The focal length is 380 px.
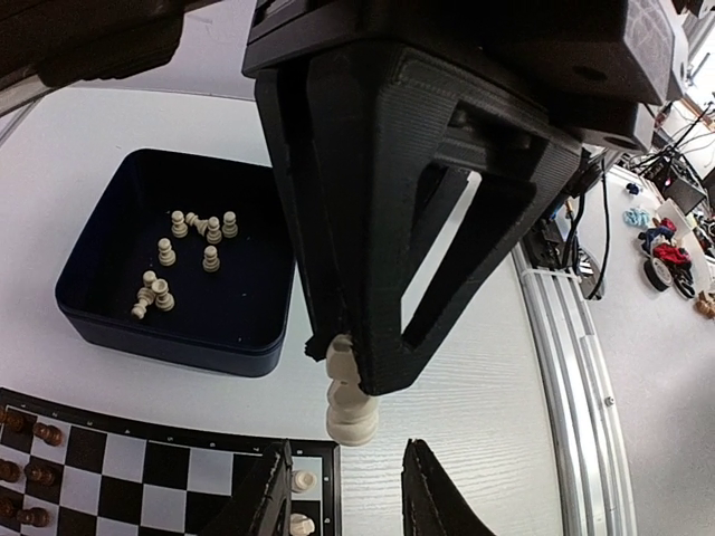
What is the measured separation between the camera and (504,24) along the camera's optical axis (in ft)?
0.154

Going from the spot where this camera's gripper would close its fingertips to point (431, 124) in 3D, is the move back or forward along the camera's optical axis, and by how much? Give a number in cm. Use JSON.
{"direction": "back", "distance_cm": 3.7}

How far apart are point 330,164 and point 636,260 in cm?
66.6

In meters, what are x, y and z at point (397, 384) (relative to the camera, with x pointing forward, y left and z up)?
(0.097, -0.013, -0.033)

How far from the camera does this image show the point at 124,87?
1.570 feet

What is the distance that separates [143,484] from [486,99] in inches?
11.37

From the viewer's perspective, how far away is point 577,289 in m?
0.431

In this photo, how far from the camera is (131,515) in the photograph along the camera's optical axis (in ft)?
0.630

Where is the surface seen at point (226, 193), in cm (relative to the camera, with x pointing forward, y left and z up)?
(36.0, 12.0, 6.7)

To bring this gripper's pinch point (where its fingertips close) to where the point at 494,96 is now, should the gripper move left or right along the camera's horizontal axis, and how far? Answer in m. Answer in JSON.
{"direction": "right", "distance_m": 0.026}

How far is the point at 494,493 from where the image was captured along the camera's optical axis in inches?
10.81

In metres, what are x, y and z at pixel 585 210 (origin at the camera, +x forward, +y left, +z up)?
(0.548, -0.400, 0.086)

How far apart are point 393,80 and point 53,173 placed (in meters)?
0.478

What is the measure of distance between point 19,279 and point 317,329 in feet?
1.170

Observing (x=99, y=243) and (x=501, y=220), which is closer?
(x=501, y=220)

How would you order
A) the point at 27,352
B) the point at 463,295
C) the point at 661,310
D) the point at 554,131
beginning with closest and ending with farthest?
the point at 554,131 → the point at 463,295 → the point at 27,352 → the point at 661,310

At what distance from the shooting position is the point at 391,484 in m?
0.265

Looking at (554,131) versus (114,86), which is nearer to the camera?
(554,131)

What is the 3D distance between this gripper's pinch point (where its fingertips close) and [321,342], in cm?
3.3

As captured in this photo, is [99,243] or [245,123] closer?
[99,243]

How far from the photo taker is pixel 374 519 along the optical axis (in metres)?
0.246

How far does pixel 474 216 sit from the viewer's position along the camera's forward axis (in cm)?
9.1

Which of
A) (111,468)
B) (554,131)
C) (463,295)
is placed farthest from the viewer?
(111,468)

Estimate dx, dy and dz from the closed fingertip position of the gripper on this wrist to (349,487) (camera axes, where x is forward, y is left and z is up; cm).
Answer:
(16.4, -0.2, -12.1)

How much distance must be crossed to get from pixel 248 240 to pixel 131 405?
7.49 inches

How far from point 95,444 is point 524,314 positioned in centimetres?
43.4

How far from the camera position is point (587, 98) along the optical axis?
61 millimetres
